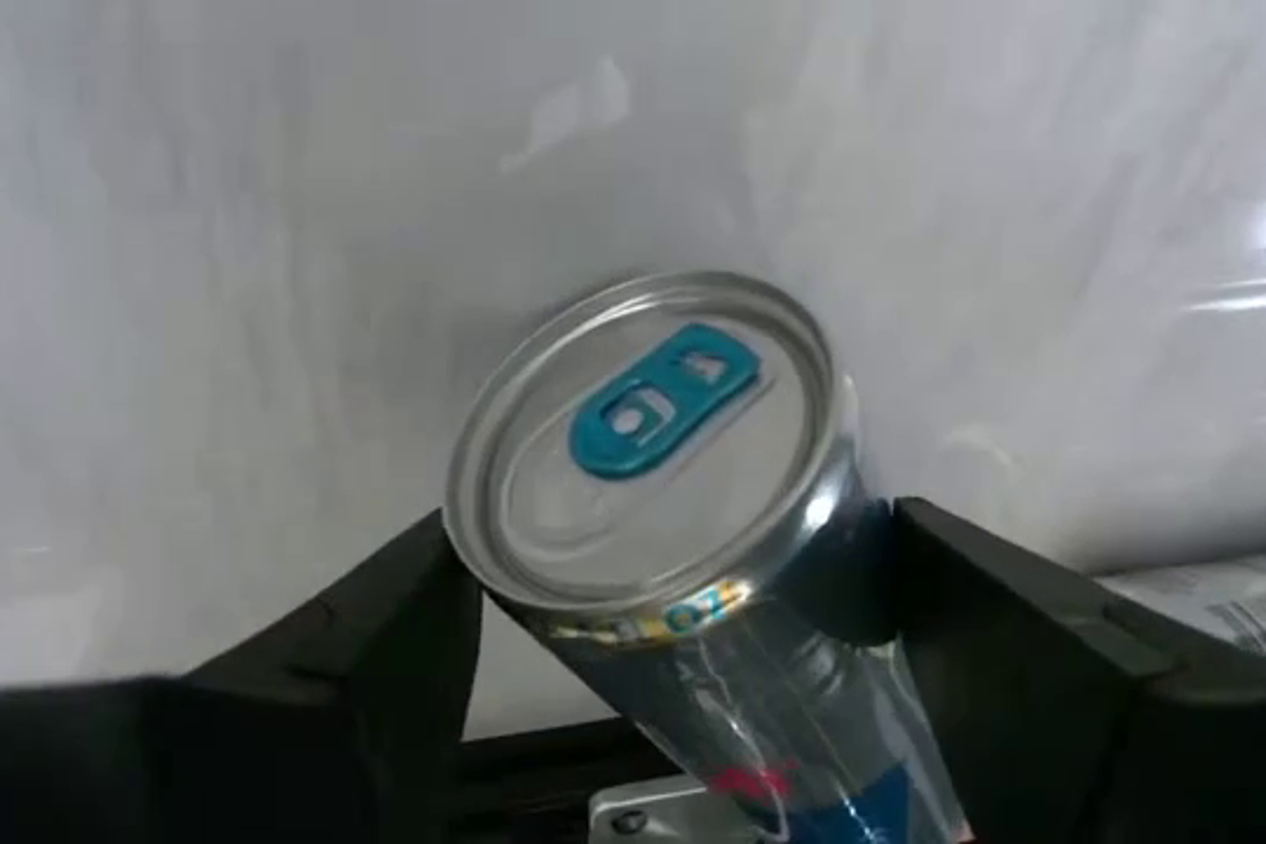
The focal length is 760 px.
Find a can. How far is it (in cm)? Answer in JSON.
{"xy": [664, 516], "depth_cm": 8.2}
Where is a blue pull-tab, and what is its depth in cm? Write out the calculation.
Pixel: (648, 409)
Endpoints: (581, 468), (730, 338)
Apparent span = sqrt((730 - 581)^2 + (468 - 338)^2) = 198 px
Real span: about 2.4 cm
Distance = focal length * real span / apparent span = 760 * 2.4 / 198 = 9.2 cm
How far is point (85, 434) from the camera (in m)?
0.117
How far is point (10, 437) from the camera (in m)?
0.115
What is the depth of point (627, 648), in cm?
8.1
